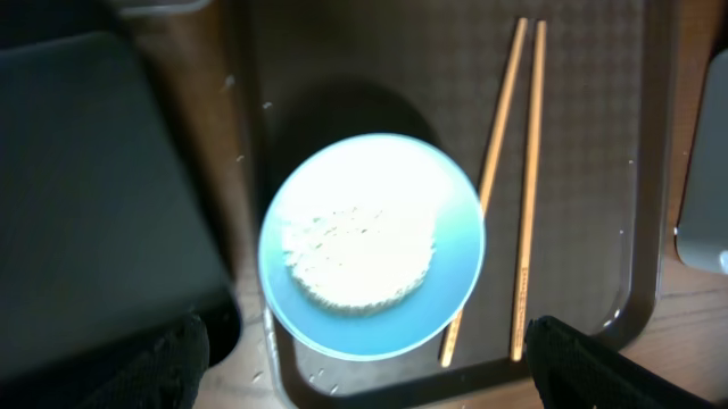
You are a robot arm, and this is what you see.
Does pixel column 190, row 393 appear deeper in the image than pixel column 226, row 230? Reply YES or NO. NO
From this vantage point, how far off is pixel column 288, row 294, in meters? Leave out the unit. 0.202
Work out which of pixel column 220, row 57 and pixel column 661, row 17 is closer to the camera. pixel column 220, row 57
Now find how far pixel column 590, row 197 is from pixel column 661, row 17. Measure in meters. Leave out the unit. 0.138
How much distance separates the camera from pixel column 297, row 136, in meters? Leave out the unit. 0.218
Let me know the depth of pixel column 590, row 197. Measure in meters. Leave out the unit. 0.277
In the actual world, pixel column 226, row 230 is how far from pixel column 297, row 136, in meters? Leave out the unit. 0.069
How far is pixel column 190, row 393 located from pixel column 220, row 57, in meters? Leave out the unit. 0.176
